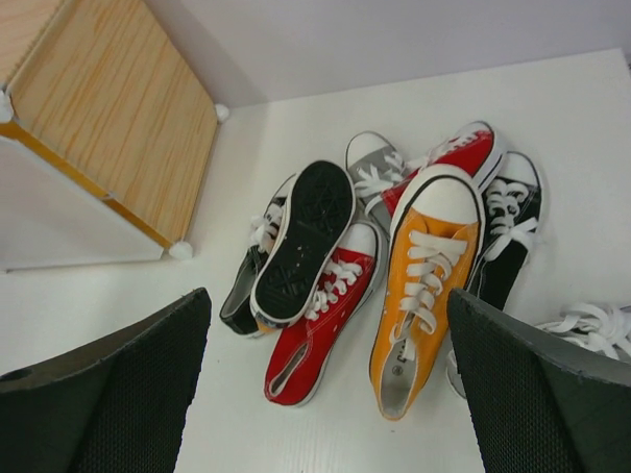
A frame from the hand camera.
**Question:** How far and in which direction is the grey sneaker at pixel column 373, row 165 from the gripper's fingertips? Give it as x, y, z in cm using camera axes x forward, y left, z up.
**Answer:** (41.6, -6.1, 12.4)

